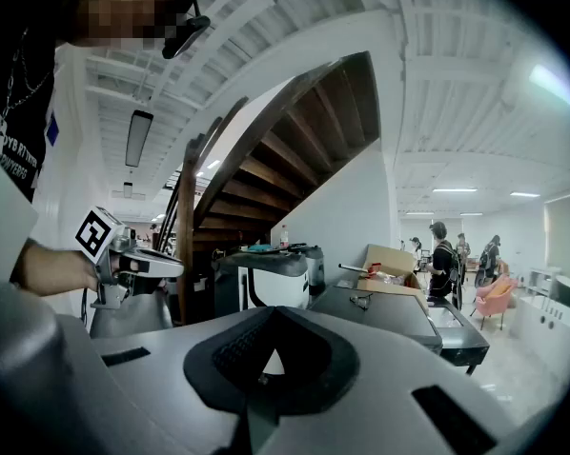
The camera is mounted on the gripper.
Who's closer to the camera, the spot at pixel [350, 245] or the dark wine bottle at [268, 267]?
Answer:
not in frame
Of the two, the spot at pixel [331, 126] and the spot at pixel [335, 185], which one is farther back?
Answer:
the spot at pixel [335, 185]
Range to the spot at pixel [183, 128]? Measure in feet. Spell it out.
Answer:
five feet
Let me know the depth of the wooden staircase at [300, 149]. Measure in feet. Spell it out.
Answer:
five feet
